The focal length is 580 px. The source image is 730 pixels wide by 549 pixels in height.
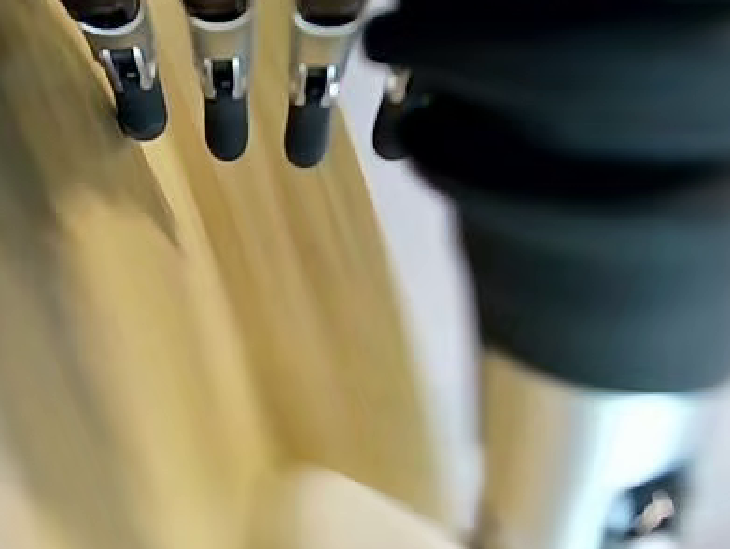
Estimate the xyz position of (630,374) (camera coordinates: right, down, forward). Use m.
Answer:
(0.035, 0.013, 0.083)

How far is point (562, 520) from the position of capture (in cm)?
11.2

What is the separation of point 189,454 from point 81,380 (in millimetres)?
62

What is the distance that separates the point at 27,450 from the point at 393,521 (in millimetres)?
185

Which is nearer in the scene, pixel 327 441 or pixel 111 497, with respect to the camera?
pixel 111 497

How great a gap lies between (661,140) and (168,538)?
5.40 inches

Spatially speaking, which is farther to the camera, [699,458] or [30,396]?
[699,458]

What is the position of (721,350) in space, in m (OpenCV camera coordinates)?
(0.046, 0.010, 0.082)

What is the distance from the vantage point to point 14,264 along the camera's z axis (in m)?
0.10

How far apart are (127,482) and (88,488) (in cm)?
1.5

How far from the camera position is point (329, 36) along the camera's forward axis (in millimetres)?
122

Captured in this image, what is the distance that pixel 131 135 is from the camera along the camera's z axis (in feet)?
0.52

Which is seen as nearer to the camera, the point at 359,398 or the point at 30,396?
the point at 30,396

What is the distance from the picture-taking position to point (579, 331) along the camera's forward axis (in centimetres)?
7.9

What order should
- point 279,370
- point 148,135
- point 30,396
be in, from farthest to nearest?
point 279,370 > point 148,135 > point 30,396

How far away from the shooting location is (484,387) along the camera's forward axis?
0.10 m

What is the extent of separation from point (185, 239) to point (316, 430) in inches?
4.00

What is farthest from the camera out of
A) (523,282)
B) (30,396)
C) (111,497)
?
(111,497)

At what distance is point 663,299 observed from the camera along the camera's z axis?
7.3cm

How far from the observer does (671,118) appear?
1.79 inches

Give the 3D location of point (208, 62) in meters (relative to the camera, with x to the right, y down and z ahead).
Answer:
(-0.042, -0.057, 0.150)

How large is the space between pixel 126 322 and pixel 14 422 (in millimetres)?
49

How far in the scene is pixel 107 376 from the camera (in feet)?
0.41
